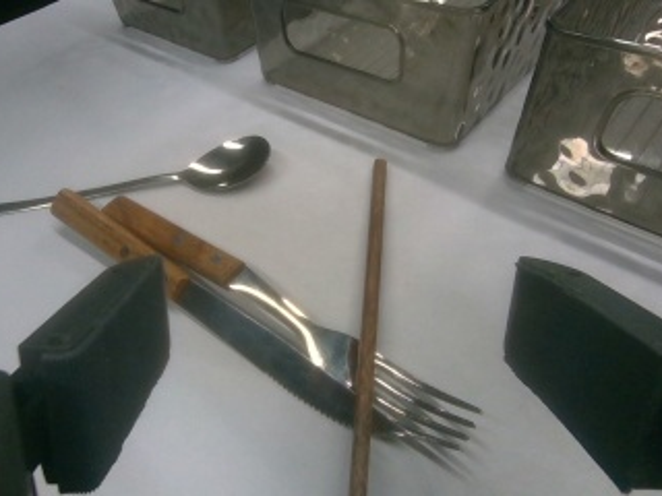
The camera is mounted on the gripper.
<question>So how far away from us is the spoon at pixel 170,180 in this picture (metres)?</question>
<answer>I'd estimate 0.253 m.</answer>
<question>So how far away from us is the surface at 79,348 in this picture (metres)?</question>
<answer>I'd estimate 0.060 m.</answer>
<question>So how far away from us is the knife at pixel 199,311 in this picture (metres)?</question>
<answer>I'd estimate 0.189 m.</answer>
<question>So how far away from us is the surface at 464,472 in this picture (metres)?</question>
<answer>I'd estimate 0.151 m.</answer>
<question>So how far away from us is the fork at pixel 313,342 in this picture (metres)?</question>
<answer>I'd estimate 0.177 m.</answer>
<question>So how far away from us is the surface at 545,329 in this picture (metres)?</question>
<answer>I'd estimate 0.090 m.</answer>
